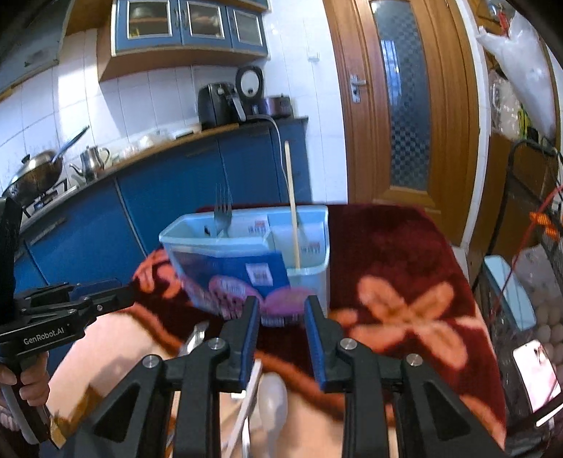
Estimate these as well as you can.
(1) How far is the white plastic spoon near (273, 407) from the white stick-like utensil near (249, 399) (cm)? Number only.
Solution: 2.2
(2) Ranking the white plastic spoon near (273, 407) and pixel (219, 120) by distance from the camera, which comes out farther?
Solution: pixel (219, 120)
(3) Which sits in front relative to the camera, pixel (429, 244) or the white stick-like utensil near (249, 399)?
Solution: white stick-like utensil near (249, 399)
